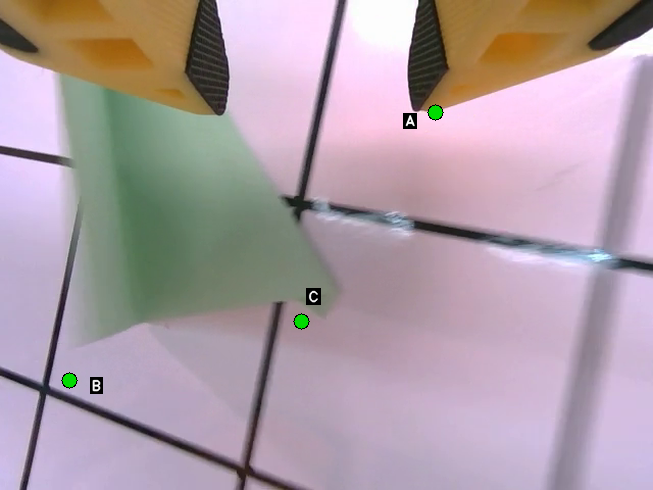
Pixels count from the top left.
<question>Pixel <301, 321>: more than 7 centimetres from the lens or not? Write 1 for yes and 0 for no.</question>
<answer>1</answer>
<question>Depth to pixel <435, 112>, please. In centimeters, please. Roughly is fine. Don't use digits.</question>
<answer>fourteen centimetres</answer>
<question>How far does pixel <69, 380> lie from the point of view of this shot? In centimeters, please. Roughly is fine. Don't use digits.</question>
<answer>seventeen centimetres</answer>
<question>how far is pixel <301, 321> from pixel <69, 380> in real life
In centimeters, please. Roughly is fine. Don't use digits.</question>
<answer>eleven centimetres</answer>
